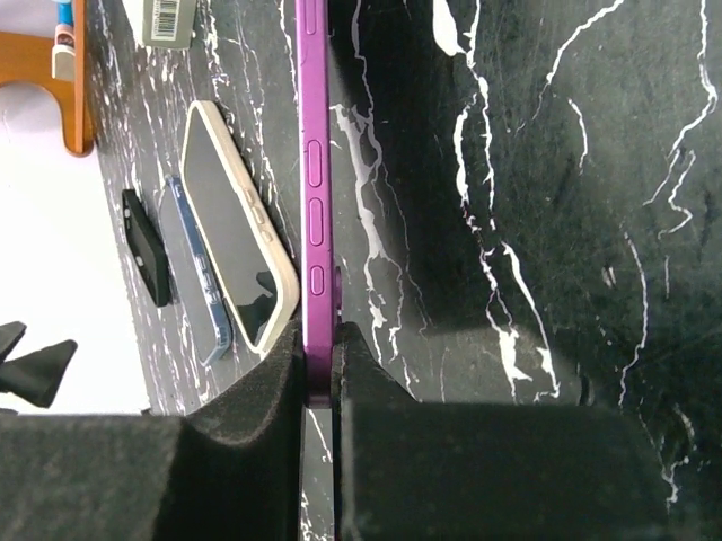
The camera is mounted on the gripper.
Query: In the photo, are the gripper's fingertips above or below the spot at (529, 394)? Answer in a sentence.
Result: In the photo, the gripper's fingertips are above the spot at (529, 394).
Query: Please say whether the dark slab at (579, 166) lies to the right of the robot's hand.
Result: Yes.
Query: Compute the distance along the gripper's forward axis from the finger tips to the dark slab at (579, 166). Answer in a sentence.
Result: Projected onto the approach axis, the distance from the fingertips to the dark slab at (579, 166) comes to 0.4 in.
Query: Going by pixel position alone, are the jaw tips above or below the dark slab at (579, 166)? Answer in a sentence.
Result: The jaw tips appear below the dark slab at (579, 166) in the image.
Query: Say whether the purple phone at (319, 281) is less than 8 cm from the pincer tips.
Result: Yes.
